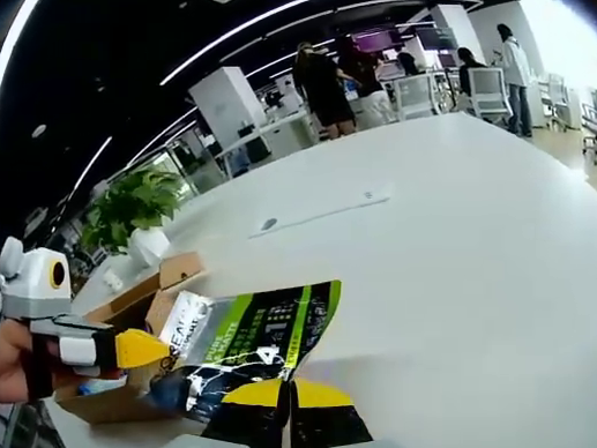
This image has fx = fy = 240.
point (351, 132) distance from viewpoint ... 2.64 metres
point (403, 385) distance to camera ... 0.16 metres
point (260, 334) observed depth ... 0.15 metres
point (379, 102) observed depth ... 2.36 metres
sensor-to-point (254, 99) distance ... 5.28 metres
